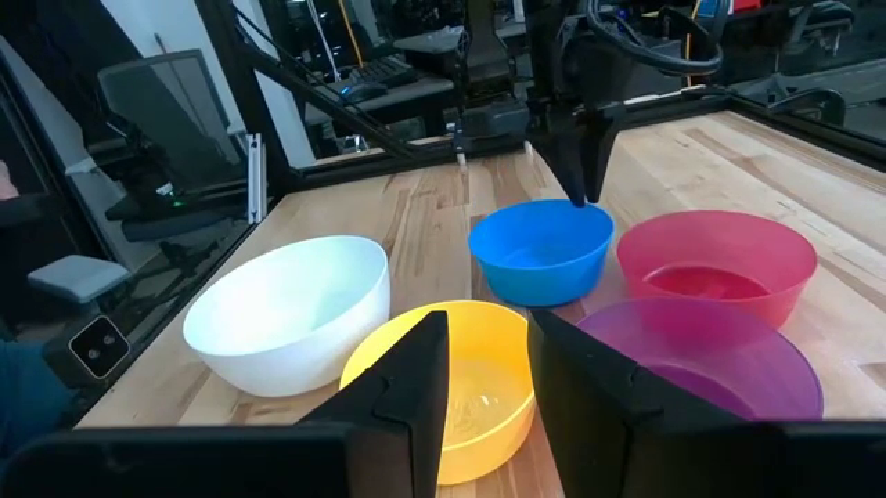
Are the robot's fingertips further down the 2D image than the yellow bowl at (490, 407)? No
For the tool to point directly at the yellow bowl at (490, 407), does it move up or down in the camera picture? Down
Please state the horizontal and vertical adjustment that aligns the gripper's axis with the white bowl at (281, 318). 16.0 cm left, 14.0 cm down
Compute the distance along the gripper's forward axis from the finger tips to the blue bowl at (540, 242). Around 31.4 cm
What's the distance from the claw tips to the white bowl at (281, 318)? Around 33.2 cm
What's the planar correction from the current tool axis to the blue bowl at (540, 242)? 7.6 cm right, 9.0 cm down
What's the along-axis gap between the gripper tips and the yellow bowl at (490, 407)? Around 12.8 cm
